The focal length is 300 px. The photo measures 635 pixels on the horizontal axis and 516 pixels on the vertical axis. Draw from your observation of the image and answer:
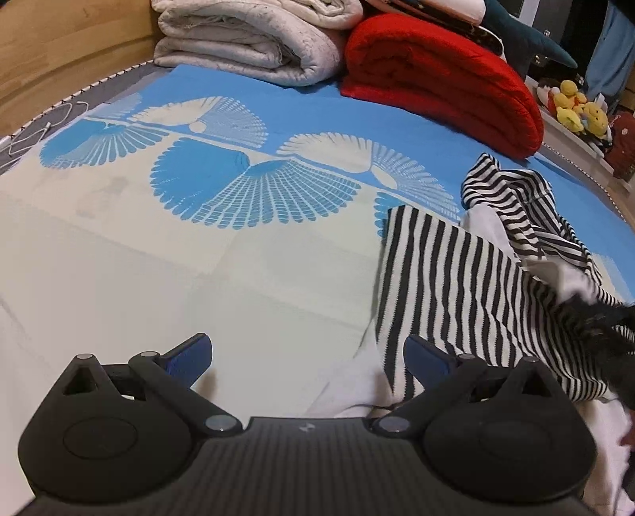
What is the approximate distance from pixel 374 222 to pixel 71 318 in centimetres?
32.2

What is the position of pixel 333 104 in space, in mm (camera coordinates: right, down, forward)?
(52, -346, 572)

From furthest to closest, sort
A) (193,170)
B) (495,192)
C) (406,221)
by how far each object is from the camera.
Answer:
(495,192), (193,170), (406,221)

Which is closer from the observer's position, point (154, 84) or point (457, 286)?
point (457, 286)

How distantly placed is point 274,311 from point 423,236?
0.539ft

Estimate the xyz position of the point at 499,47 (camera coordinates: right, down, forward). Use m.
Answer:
(0.518, -0.592, 0.509)

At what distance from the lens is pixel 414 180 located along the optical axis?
0.41m

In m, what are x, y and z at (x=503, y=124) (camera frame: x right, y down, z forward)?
(0.491, -0.356, 0.565)

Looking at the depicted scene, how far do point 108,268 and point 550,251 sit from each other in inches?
22.62

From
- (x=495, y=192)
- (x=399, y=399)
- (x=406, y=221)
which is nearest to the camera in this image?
(x=399, y=399)

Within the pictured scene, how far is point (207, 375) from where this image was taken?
0.19 m

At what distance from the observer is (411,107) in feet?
2.04

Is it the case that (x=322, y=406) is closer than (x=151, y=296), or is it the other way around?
(x=322, y=406)

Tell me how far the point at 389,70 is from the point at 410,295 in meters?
0.60

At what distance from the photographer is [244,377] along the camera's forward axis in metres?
0.20

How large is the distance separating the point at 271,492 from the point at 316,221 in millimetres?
285

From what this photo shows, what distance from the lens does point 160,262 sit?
24.4 cm

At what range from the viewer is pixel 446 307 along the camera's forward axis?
233 mm

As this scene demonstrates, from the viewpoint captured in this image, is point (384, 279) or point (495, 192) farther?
point (495, 192)

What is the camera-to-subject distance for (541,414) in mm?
49

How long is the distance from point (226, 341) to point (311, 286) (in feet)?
0.29

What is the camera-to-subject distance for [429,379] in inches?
4.37

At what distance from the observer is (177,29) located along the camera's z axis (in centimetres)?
56.5
